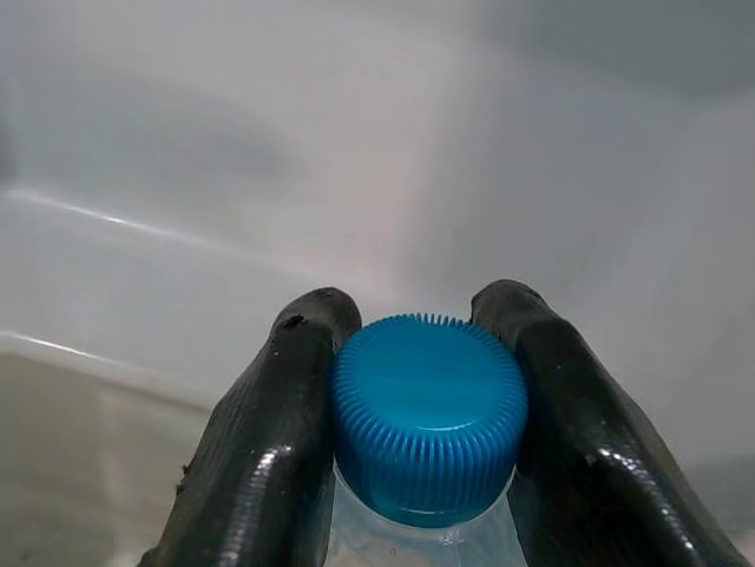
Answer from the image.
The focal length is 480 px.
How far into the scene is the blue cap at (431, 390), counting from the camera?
Approximately 6.8cm.
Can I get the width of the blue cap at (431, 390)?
Roughly 2.6cm.
